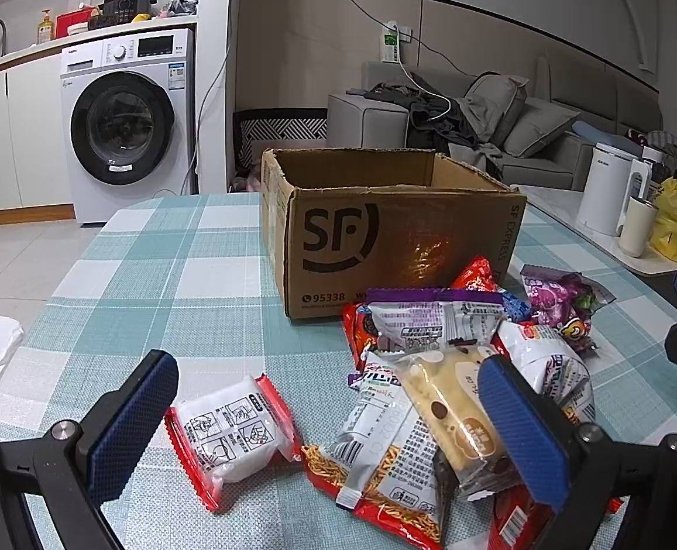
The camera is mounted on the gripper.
| lens-to-white kettle distance (m) | 0.906 |
| distance between the spot at pixel 477,67 and the spot at pixel 325,102 (m) | 1.215 |
| open-topped cardboard SF box (x, y) | 384,234 |
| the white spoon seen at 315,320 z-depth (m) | No white spoon in this image |
| cream bread packet visible | Yes |
| noodle snack packet position in the image | 384,468 |
| spatial distance the spot at pixel 274,357 to the spot at pixel 425,129 (m) | 1.658 |
